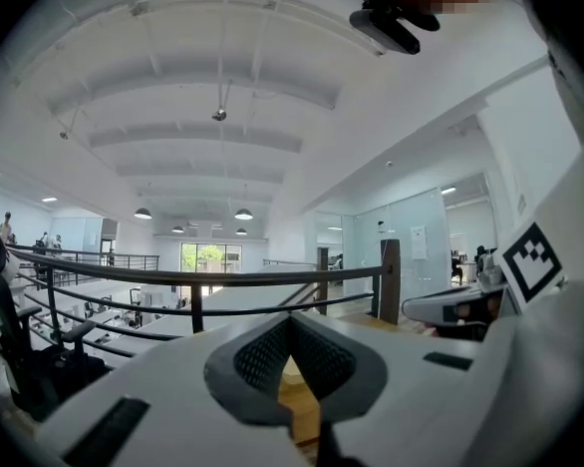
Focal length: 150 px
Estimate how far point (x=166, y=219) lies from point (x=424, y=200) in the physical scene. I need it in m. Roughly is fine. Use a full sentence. The straight-line distance between point (x=424, y=200) and point (x=166, y=219) is 8.09 m.
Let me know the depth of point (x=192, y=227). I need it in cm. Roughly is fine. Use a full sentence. In camera coordinates, point (x=192, y=227) has a depth of 528 cm.
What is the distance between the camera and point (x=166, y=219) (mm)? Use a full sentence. Point (x=166, y=219) sits 5007 mm from the camera.
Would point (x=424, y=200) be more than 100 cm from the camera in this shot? Yep.
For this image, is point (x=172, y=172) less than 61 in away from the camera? Nope.
